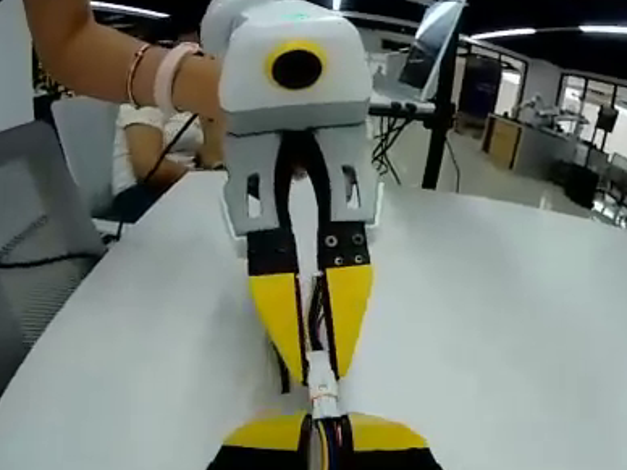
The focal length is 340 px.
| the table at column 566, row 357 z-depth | 23.5 cm |
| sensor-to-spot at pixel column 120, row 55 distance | 25.7 cm |
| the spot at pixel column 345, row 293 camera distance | 14.6 cm |
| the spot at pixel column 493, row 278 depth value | 34.7 cm |
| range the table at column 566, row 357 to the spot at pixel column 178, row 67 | 41.6 cm |
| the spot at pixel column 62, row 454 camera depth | 13.0 cm |
